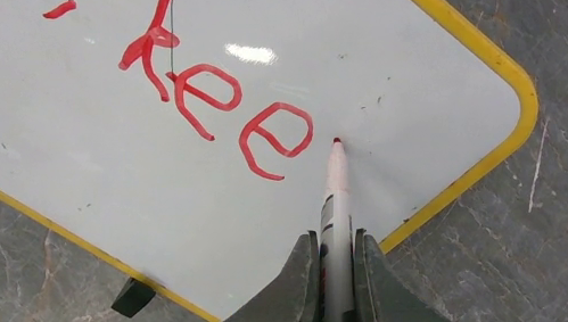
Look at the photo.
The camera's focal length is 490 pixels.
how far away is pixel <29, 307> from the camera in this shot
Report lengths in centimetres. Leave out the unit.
29.3
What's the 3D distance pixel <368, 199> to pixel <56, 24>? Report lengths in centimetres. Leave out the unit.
13.6
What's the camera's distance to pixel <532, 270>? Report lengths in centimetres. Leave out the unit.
33.3
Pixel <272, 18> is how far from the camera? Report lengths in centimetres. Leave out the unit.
17.0
